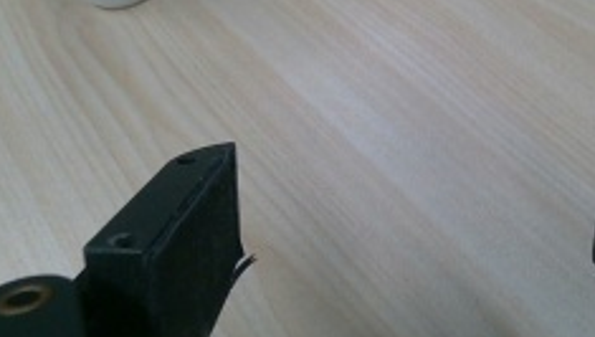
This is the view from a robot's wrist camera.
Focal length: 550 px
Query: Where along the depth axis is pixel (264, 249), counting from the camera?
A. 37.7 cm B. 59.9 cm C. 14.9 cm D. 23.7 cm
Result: C
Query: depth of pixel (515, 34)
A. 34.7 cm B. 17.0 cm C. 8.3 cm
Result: B
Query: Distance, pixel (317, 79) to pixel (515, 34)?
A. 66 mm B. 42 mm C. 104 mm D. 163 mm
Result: A
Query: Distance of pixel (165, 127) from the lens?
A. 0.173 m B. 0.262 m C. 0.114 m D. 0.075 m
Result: A
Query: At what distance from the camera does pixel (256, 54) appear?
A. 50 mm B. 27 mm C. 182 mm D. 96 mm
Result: C
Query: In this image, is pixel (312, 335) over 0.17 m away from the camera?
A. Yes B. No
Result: B
